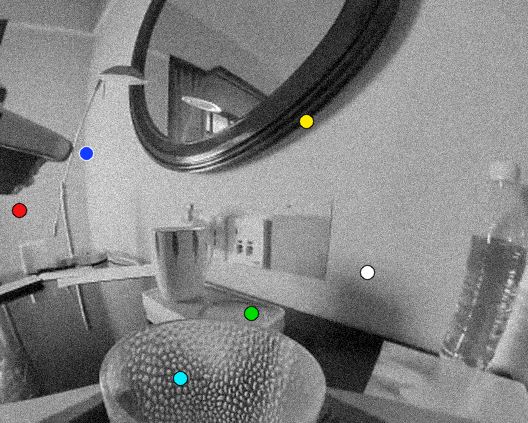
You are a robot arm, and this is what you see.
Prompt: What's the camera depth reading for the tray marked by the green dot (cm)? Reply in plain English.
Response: Depth: 22.7 centimeters.

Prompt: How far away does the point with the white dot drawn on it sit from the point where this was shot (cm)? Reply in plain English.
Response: Looks like 28.5 centimeters.

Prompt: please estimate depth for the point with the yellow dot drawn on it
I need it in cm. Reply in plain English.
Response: Roughly 34.6 centimeters from the viewpoint.

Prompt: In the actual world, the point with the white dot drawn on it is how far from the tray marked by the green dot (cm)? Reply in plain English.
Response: Around 17.0 centimeters, point to point.

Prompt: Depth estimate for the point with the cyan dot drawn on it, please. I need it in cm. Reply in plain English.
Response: About 5.8 centimeters from the camera.

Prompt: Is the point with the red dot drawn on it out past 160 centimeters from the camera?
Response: nope

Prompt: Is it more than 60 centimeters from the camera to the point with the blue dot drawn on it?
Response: yep

